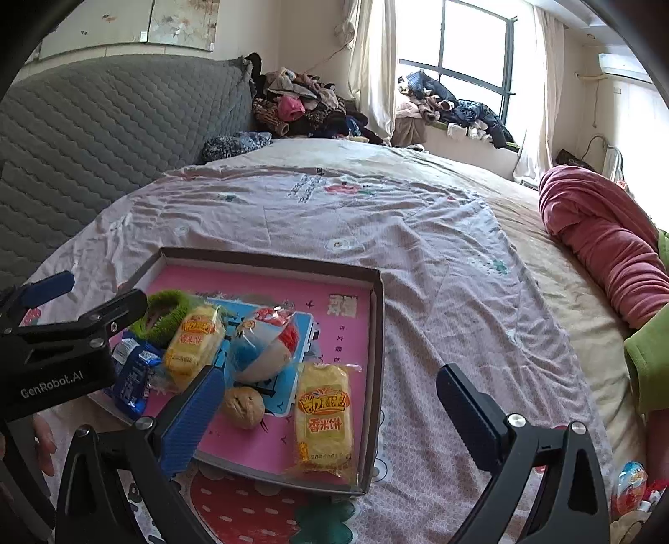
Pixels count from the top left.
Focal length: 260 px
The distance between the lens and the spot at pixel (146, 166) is 64.6 cm.
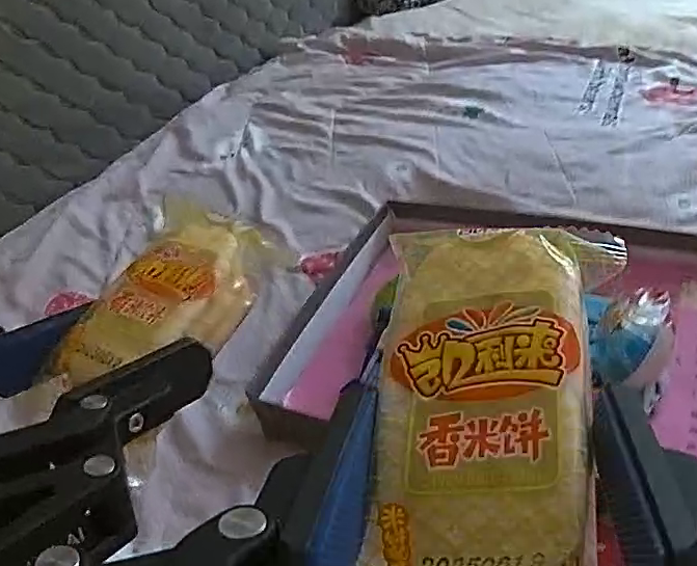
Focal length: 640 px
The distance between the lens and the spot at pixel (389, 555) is 10.1 cm.
